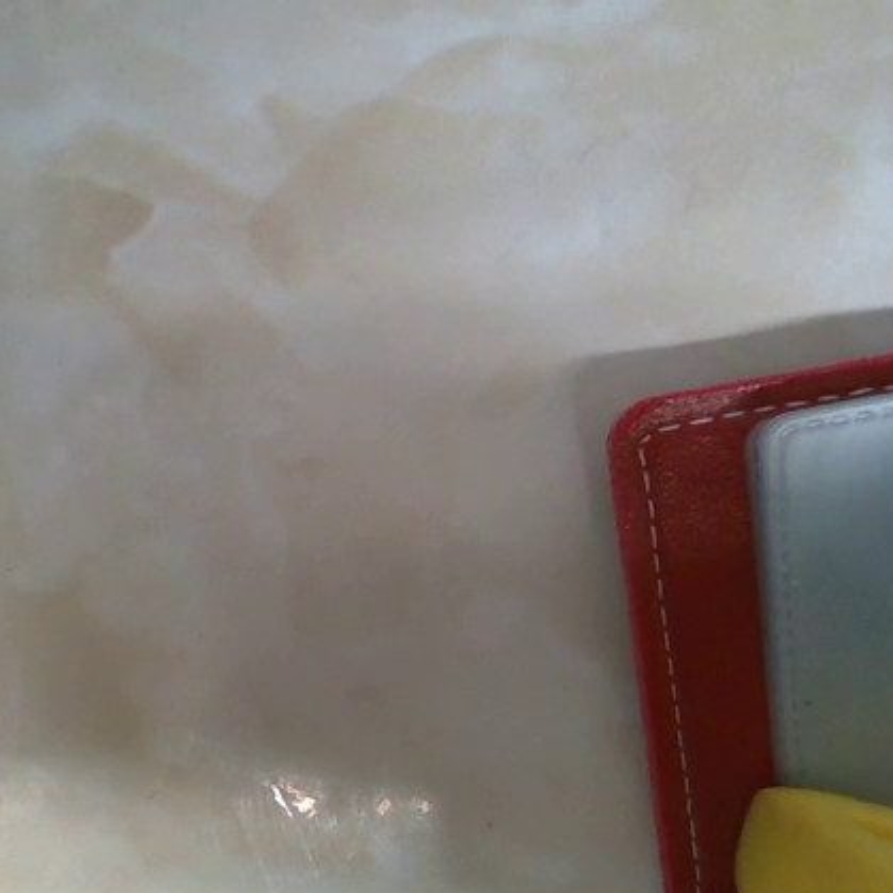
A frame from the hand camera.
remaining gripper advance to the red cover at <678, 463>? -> The red cover at <678, 463>: 1.4 centimeters.
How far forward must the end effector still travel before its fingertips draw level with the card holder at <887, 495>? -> 0.7 centimeters ahead.
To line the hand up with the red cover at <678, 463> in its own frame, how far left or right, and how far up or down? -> You'd move 3.7 centimeters to the right and 3.8 centimeters up.
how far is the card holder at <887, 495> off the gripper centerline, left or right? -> Just about 5.5 centimeters to the right.
